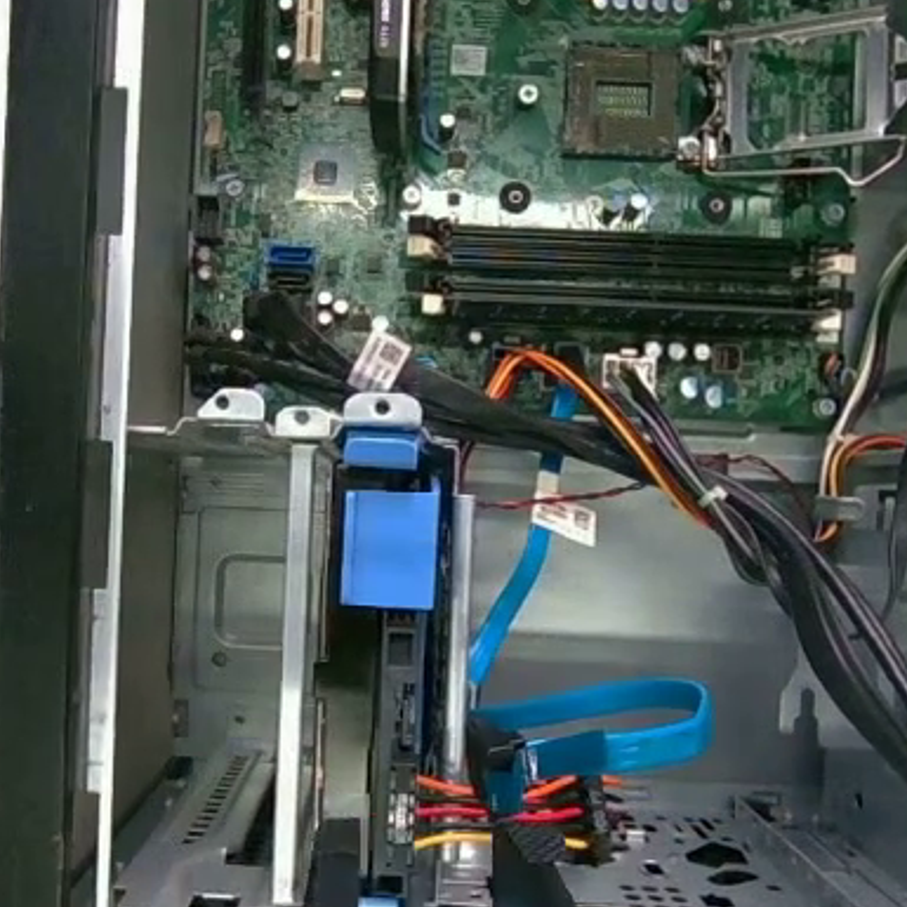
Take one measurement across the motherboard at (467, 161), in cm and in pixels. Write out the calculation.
Real span ≈ 24.4 cm
Endpoints: (198, 148), (854, 182)
Apparent span = sqrt((854 - 198)^2 + (182 - 148)^2) = 657 px
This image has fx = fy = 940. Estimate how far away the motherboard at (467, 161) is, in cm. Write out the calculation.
Distance = focal length * real span / apparent span = 940 * 24.4 / 657 = 34.9 cm
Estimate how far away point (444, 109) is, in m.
0.349
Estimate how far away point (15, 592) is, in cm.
19.6
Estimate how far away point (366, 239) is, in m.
0.349
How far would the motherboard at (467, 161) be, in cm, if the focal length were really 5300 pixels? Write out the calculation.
Distance = focal length * real span / apparent span = 5300 * 24.4 / 657 = 196.8 cm
